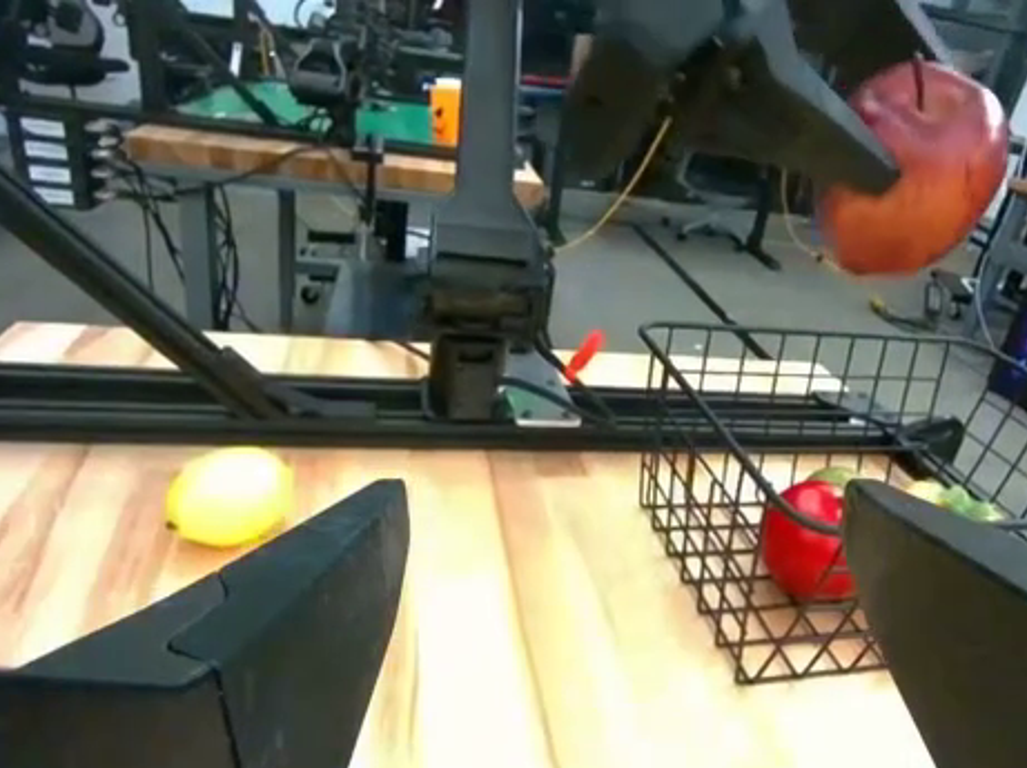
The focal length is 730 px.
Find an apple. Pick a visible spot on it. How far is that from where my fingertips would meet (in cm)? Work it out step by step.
Where the fingertips would meet: pixel (647, 521), depth ≈ 10.9 cm
Apple: pixel (932, 114), depth ≈ 24.8 cm
Ahead = object depth − fingertip depth = 24.8 − 10.9 = 13.9 cm
Right of the fingertips ≈ 11.2 cm
Down from the fingertips ≈ -11.6 cm
Distance = √(ahead² + right² + down²) = √(13.9² + 11.2² + (-11.6)²) = 21.3 cm
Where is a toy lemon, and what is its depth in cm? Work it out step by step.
Pixel: (230, 490)
Opposite edges: (229, 448), (229, 546)
Span in the image = 546 − 448 = 98 px
Physical span ≈ 5.3 cm
Distance = focal length × physical span / span in the image = 730 × 5.3 / 98 = 39.5 cm
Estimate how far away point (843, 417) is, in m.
0.639
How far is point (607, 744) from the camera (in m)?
0.327
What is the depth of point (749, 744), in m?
0.340
